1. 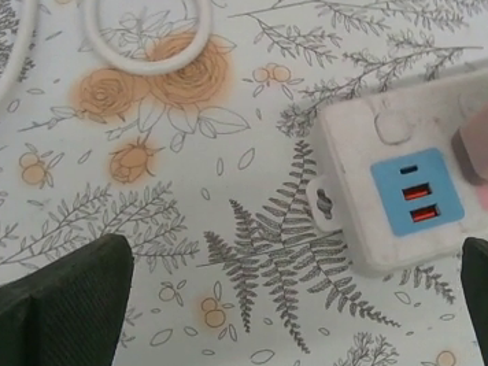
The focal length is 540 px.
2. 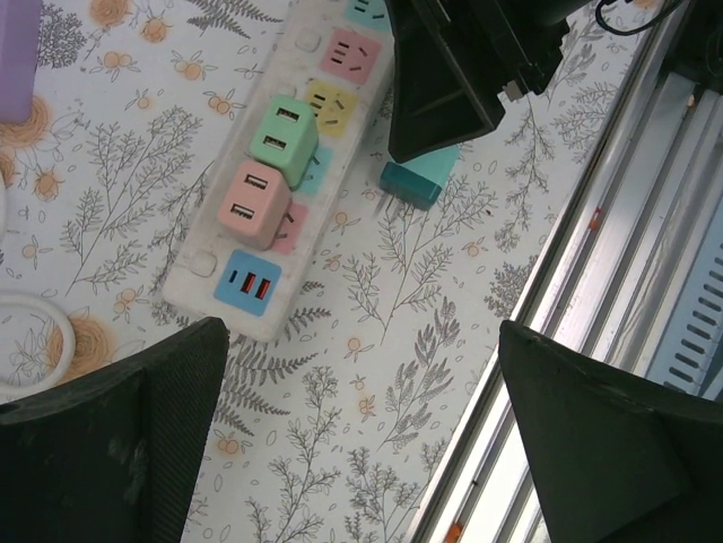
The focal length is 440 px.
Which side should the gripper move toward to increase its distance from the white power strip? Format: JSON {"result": "right"}
